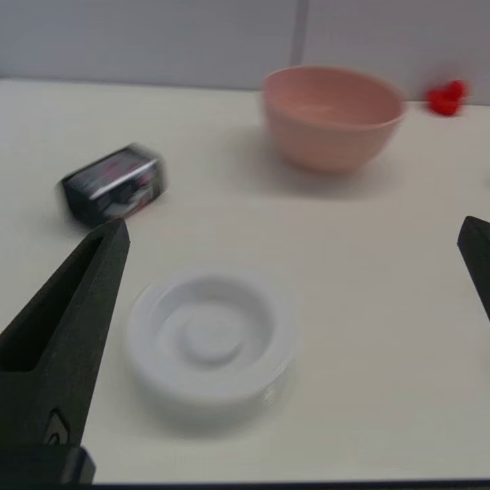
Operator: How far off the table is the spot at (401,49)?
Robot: 7.1 centimetres.
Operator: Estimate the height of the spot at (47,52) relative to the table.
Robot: 3.8 centimetres.
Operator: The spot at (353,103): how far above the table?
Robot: 4.7 centimetres.
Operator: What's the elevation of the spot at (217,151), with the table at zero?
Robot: 0.0 centimetres.
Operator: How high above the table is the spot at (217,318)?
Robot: 1.8 centimetres.
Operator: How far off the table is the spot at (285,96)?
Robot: 5.0 centimetres.
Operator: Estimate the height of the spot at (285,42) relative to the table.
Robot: 6.9 centimetres.
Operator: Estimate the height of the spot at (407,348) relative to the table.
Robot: 0.0 centimetres.
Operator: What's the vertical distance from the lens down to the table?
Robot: 25.0 centimetres.
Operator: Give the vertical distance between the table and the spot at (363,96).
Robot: 5.7 centimetres.
